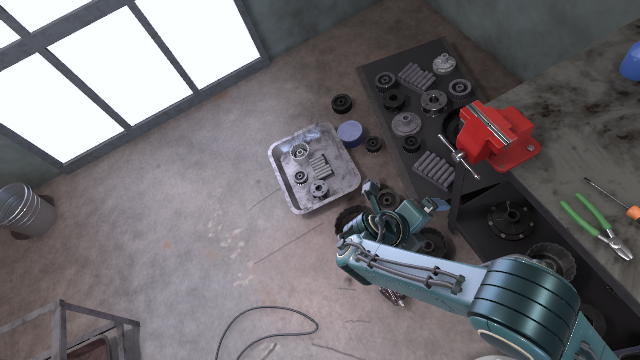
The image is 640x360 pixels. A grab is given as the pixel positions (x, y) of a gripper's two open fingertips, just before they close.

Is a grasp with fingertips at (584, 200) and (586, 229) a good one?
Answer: No

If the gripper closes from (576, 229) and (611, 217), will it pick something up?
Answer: Yes

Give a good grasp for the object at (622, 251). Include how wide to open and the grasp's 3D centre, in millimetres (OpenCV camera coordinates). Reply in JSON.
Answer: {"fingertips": [[582, 234], [612, 218]], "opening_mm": 77, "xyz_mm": [622, 104, 855]}

